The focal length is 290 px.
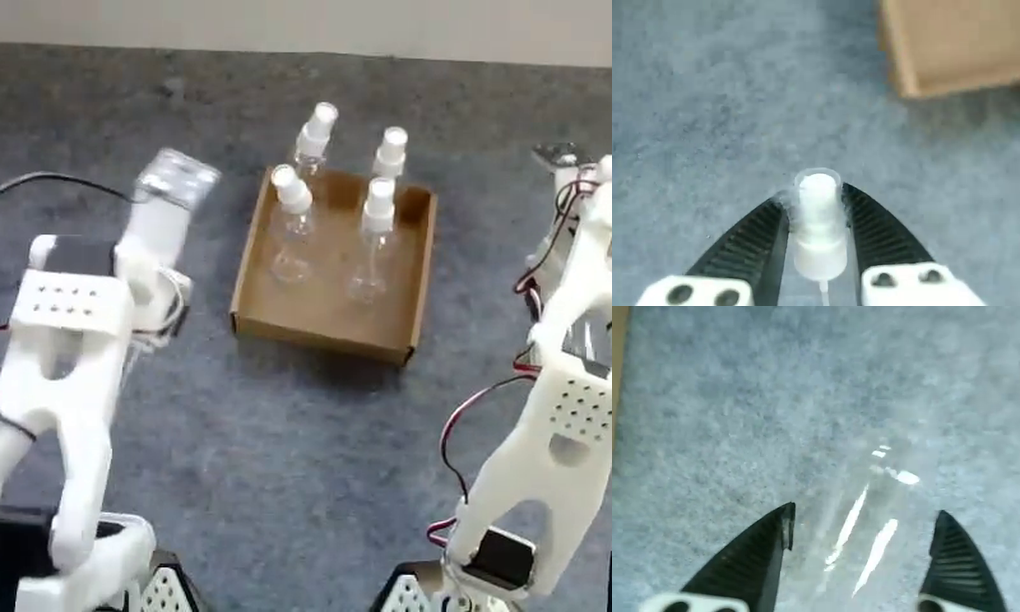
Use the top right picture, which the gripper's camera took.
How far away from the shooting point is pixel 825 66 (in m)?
0.181

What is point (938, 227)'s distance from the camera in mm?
196

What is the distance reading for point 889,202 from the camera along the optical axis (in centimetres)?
19.6

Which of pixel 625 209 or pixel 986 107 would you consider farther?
pixel 625 209

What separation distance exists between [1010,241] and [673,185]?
0.237 metres

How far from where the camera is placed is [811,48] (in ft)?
0.588

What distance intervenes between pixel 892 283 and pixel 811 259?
0.053 meters

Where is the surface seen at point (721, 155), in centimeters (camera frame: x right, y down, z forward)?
(-6.5, 0.2, 20.0)

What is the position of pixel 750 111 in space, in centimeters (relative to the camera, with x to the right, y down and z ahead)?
(-4.3, -2.8, 19.1)

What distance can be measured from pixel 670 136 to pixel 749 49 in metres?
0.082

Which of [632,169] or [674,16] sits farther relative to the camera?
[632,169]

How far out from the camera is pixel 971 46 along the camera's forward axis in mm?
169

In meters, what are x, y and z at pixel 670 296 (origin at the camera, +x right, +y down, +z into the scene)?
(-0.036, 0.036, 0.072)

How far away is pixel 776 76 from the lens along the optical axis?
0.185 meters

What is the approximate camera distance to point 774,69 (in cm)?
18.4

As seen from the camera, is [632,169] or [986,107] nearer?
[986,107]

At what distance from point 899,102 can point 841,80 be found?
3.9cm

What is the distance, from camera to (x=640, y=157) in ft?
0.675

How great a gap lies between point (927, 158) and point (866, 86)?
6.1cm

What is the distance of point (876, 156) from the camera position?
191 mm

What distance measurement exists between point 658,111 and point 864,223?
16.5cm
